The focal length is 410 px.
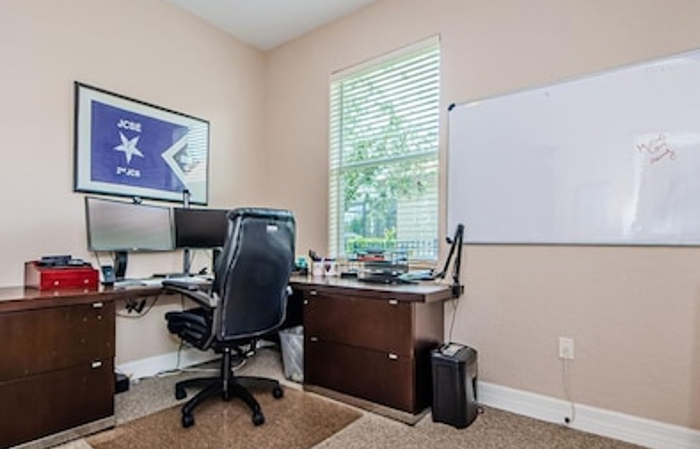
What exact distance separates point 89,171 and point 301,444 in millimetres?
2102

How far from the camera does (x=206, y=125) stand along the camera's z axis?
130 inches

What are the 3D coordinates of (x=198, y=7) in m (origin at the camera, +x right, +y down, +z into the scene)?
(-1.22, -1.69, 3.15)

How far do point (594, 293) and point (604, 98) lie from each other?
1.02m

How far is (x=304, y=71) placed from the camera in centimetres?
368

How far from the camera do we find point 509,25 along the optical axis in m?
2.72

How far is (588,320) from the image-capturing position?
240 centimetres

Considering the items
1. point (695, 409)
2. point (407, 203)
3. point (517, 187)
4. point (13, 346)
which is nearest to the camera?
point (13, 346)

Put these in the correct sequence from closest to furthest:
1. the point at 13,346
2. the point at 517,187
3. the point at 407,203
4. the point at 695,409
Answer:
the point at 13,346, the point at 695,409, the point at 517,187, the point at 407,203

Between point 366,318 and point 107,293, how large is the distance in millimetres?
1431

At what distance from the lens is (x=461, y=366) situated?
2.26 metres

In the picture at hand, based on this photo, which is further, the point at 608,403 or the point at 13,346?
the point at 608,403

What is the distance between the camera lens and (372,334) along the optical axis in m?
2.43

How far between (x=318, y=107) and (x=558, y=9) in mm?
1765

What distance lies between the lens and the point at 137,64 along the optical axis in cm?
279

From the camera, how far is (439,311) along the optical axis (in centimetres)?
263

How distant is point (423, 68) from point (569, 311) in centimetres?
183

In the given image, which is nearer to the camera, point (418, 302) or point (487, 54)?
point (418, 302)

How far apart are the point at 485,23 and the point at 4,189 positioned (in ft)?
10.0

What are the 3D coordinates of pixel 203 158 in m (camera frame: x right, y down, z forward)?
(-1.23, -0.53, 3.27)

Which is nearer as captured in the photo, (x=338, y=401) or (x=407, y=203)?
(x=338, y=401)

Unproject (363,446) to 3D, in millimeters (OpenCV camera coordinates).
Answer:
(42, 1082, 2001)

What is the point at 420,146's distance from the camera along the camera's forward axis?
10.1 ft
